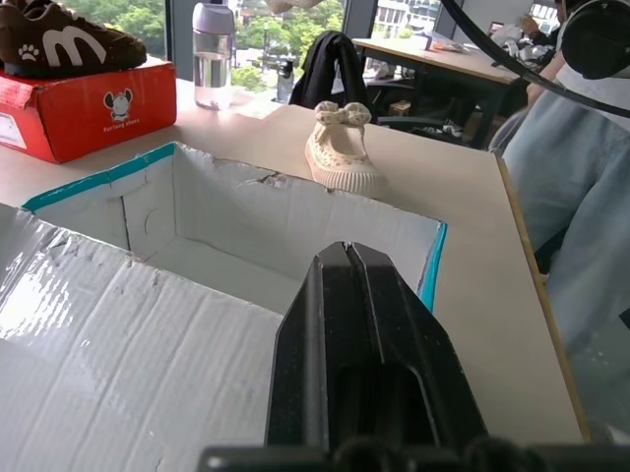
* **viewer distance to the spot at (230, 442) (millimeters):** 126
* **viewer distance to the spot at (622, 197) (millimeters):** 712
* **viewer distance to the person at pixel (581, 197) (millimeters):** 761
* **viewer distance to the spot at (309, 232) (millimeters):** 272
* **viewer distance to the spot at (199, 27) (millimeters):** 593
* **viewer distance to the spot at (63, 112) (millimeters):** 402
